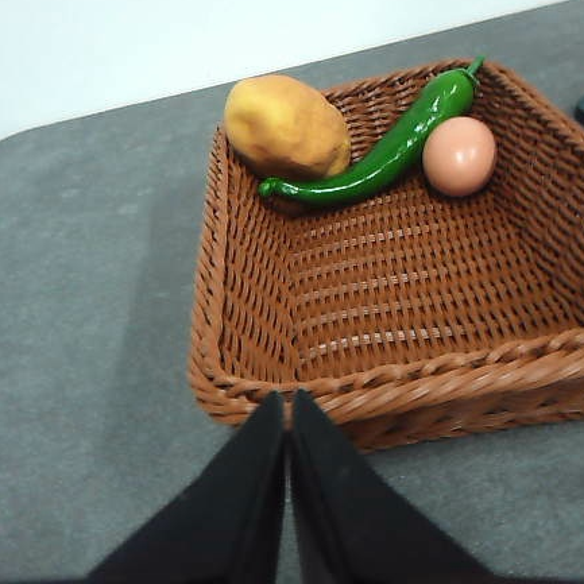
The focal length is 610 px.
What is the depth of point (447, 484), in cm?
23.3
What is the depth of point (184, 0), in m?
0.66
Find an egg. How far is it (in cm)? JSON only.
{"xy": [459, 155], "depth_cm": 35.5}
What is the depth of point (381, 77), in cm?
43.1
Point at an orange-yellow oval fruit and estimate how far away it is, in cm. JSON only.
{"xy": [287, 132], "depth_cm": 35.8}
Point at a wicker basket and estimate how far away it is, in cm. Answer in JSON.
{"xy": [432, 314], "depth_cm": 29.7}
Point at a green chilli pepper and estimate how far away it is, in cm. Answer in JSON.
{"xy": [444, 99], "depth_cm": 39.2}
